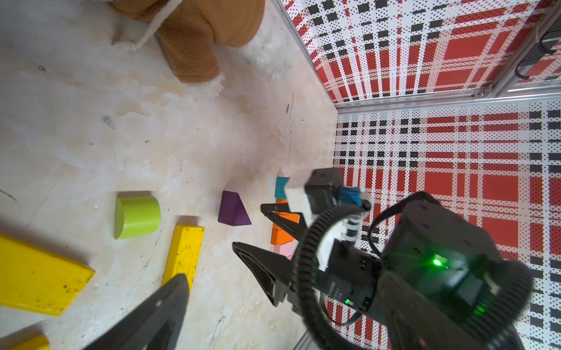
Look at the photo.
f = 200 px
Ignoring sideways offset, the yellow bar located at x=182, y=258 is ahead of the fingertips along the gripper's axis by 0.09 m.
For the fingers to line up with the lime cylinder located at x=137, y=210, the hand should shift 0.13 m left.
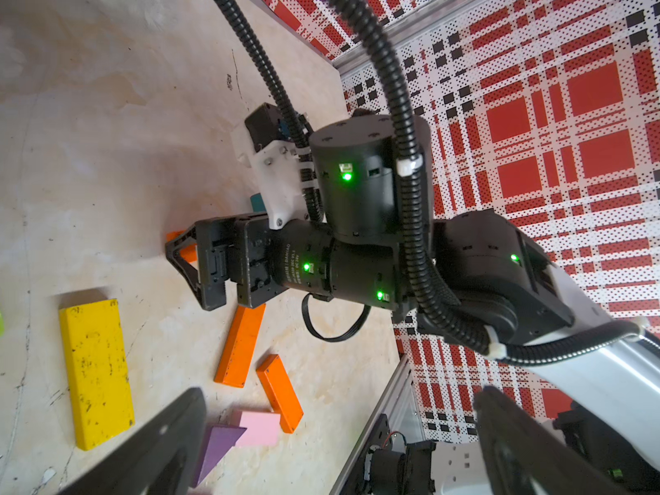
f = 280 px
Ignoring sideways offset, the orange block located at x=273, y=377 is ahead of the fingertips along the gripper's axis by 0.16 m.
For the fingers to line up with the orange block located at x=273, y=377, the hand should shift 0.08 m left.
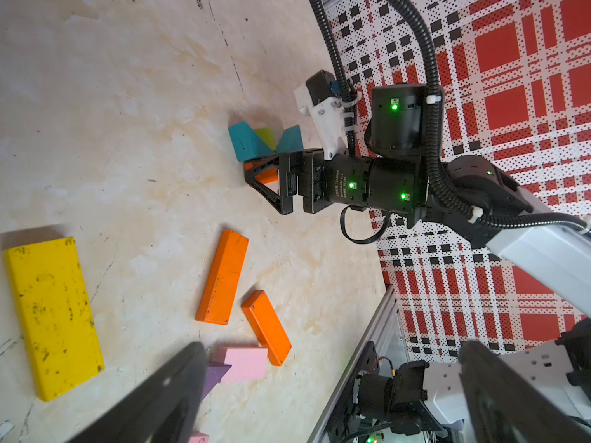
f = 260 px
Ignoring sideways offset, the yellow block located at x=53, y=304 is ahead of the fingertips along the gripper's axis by 0.06 m.
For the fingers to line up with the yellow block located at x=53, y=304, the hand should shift 0.17 m left.
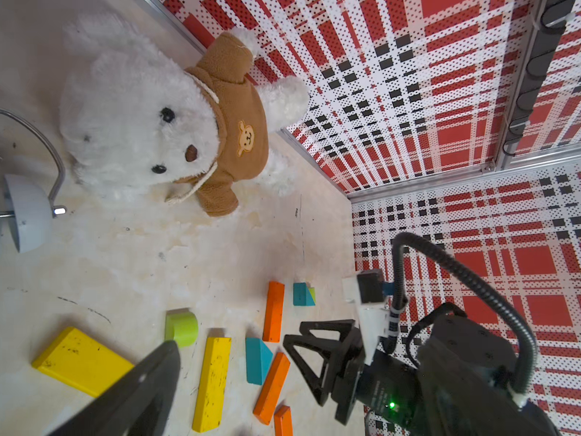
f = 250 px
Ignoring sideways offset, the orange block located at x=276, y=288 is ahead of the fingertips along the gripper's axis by 0.26 m.
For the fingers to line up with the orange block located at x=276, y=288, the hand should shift 0.04 m left.
